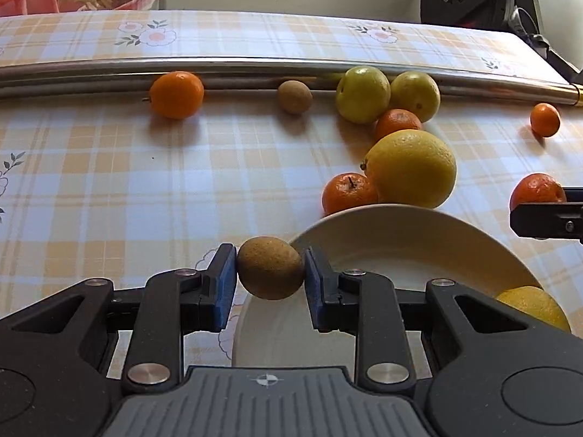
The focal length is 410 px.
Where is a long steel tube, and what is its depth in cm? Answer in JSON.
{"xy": [219, 71], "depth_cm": 32.1}
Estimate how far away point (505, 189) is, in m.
0.304
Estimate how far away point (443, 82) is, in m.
0.371
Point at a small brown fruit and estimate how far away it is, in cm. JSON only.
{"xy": [270, 270], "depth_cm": 13.7}
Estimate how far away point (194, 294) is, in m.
0.102
